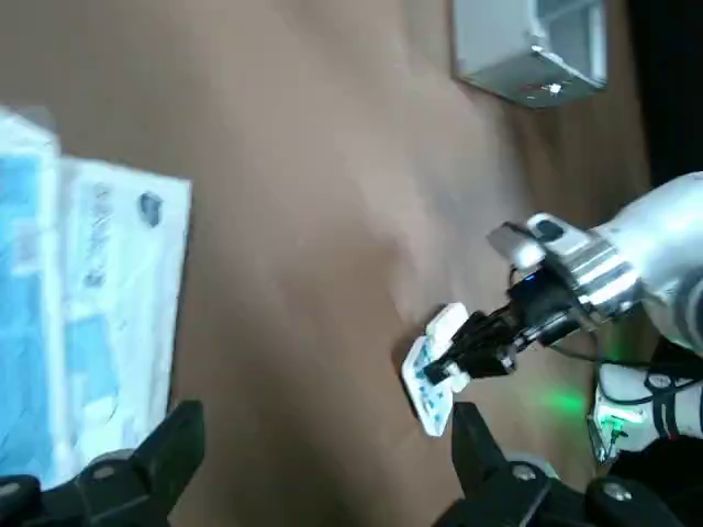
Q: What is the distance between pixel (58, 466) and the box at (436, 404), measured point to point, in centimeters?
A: around 40.2 cm
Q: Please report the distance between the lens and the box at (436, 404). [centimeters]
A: around 54.2 cm
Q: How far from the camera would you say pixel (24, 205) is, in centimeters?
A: around 26.2 cm
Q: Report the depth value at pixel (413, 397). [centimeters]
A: around 51.3 cm
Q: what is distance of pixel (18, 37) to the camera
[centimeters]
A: around 28.1 cm
